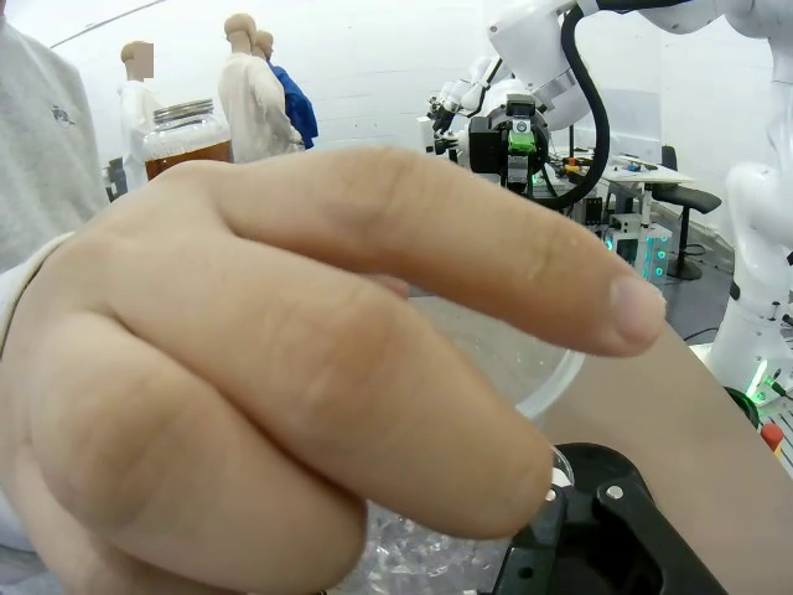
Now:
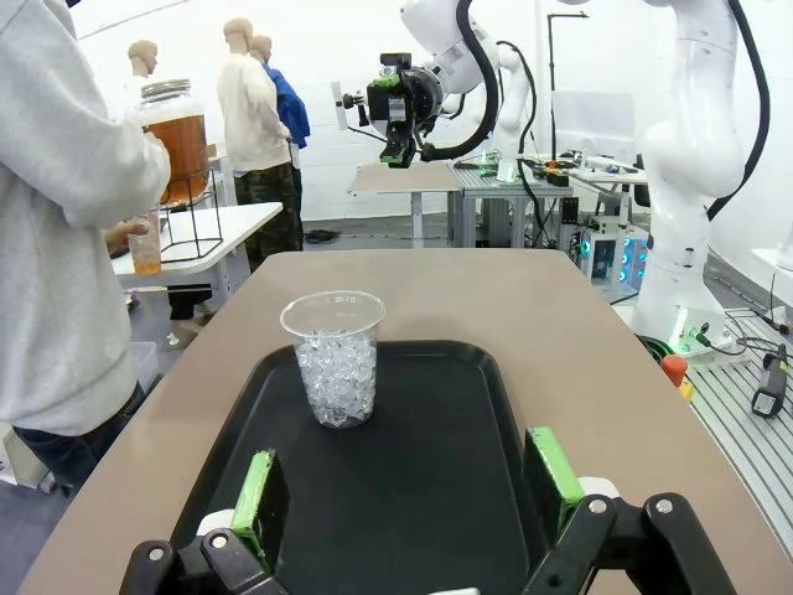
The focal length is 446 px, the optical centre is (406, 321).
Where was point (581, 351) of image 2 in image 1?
[701, 437]
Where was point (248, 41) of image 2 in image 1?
[251, 39]
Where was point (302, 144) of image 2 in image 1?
[309, 145]
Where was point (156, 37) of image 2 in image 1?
[151, 36]
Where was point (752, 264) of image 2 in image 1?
hidden
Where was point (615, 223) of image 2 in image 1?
[637, 222]
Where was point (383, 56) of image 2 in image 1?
[510, 105]
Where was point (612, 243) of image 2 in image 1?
[634, 242]
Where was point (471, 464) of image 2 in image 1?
out of view
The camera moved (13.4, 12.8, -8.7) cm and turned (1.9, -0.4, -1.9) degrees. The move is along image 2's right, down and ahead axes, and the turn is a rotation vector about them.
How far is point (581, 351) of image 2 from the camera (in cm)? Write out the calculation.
Match in image 1: (701, 437)
Lens distortion: too large to triangulate
Depth by eye ≈ 52.2 cm
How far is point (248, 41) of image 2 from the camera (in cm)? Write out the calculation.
Match in image 1: (251, 39)
Lens distortion: too large to triangulate
Depth by eye ≈ 195.0 cm
